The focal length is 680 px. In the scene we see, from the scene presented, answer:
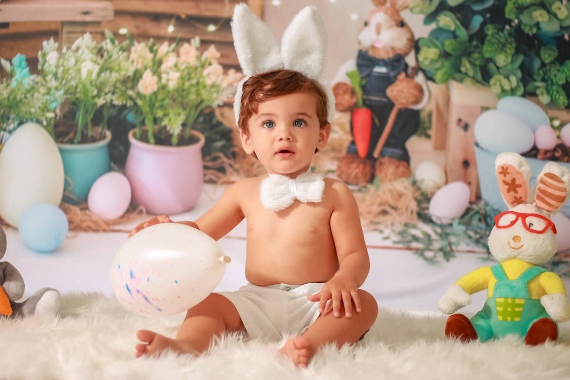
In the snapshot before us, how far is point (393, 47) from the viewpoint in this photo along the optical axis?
7.90 ft

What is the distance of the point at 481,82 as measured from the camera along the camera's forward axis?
2377mm

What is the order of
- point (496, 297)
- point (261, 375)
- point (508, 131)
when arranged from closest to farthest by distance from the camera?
point (261, 375) → point (496, 297) → point (508, 131)

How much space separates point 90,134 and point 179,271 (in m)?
1.32

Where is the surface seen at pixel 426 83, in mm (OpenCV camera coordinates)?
(505, -381, 2426)

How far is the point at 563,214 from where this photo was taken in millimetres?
2225

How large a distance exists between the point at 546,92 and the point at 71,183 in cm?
169

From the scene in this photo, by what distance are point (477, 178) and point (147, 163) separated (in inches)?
46.6

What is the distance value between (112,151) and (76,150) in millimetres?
129

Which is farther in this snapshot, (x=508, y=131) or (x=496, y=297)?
(x=508, y=131)

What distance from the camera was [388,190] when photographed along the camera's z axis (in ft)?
8.04

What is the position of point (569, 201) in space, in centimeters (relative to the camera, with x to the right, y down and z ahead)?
(93, 4, 222)

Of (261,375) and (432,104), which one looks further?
(432,104)

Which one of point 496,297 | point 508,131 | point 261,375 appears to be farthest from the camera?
point 508,131

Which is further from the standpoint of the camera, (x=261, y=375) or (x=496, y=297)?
(x=496, y=297)

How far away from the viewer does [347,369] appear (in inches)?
47.6

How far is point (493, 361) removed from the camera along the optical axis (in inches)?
51.6

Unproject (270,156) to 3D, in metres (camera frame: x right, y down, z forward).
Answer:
(-0.03, -0.08, 1.51)

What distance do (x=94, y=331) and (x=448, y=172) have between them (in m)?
1.46

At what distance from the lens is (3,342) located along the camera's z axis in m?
1.34

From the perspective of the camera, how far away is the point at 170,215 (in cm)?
247

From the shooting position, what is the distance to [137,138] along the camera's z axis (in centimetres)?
248

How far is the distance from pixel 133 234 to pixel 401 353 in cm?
62
